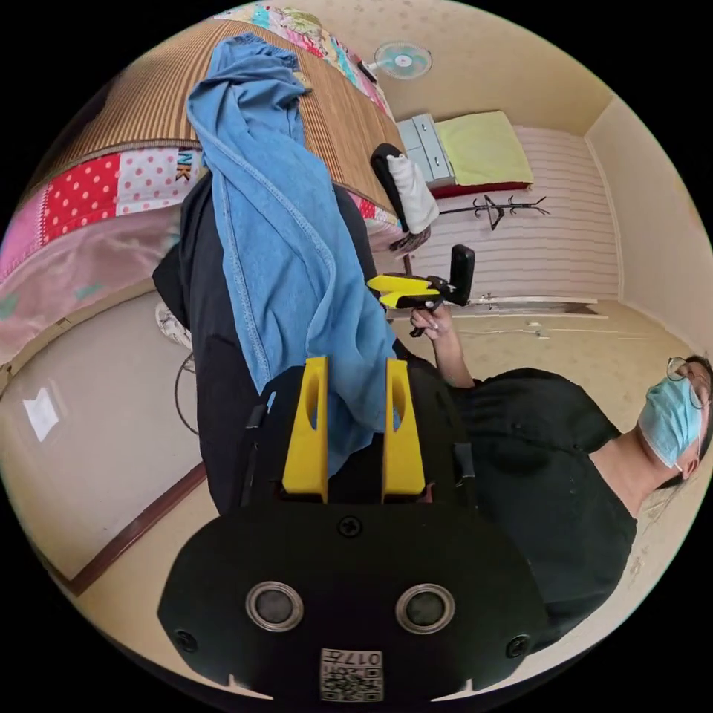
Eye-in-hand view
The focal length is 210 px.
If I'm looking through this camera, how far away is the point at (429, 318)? Depth: 44.9 cm.
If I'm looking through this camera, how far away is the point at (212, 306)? Depth: 23.6 cm.
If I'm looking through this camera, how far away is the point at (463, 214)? Depth: 228.1 cm.
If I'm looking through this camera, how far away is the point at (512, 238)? Depth: 210.4 cm.
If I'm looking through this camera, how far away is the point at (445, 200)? Depth: 228.4 cm.
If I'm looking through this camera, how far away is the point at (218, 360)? Depth: 24.1 cm.
